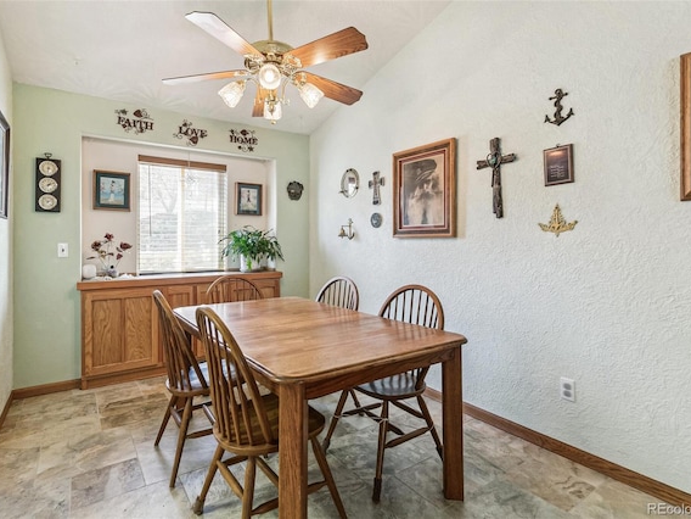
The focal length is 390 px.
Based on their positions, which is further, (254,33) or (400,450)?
(254,33)

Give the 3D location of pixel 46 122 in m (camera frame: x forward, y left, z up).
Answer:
(2.91, 2.30, 1.05)

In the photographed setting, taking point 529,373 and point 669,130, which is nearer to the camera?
point 669,130

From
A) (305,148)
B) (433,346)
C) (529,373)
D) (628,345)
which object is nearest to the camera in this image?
(433,346)

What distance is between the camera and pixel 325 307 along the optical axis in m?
2.55

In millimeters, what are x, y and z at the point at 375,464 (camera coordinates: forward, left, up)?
(2037, -155, -1080)

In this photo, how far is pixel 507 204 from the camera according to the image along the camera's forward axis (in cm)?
242

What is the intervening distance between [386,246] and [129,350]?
232 cm

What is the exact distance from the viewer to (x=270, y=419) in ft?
5.36

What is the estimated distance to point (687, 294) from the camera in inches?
68.8

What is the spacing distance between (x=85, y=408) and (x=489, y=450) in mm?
2691

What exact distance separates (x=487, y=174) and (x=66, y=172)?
124 inches

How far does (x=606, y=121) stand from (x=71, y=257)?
371cm

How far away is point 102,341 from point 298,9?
2.88m

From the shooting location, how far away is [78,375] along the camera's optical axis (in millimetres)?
3066

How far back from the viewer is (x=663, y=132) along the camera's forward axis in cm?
179

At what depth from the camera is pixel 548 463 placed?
6.82 ft

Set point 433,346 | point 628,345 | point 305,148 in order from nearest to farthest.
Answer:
point 433,346 → point 628,345 → point 305,148

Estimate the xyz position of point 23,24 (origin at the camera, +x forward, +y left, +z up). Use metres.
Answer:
(2.35, 2.00, 1.46)

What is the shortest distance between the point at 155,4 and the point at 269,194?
2.12 m

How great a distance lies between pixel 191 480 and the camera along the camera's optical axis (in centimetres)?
188

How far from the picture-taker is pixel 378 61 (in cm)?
318

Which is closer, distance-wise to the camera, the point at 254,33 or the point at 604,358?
the point at 604,358
